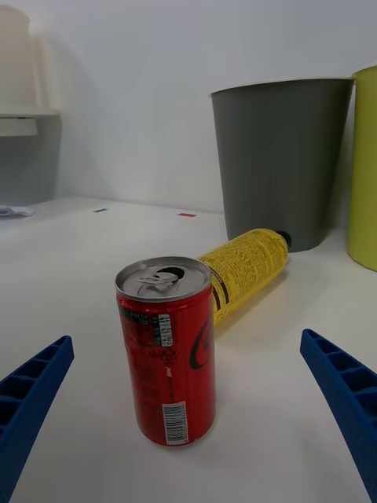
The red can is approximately 2 in in width.
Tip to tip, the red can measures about 4 in.
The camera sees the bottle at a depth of 12 in.
